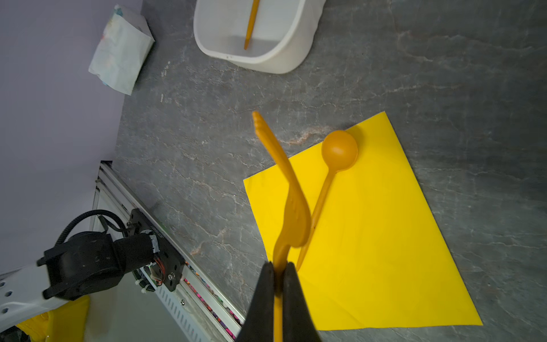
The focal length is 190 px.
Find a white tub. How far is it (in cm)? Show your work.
Location: (287, 12)
Edge pixels: (194, 36), (313, 36)
Apparent span = 313 - 194 = 119 px
Real span ≈ 15.6 cm
Distance = focal length · real span / apparent span = 190 · 15.6 / 119 = 24.9 cm
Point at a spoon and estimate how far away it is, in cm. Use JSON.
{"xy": [339, 147], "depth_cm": 20.9}
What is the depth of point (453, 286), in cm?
17.7
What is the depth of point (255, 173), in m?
0.287
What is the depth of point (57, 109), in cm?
43.4
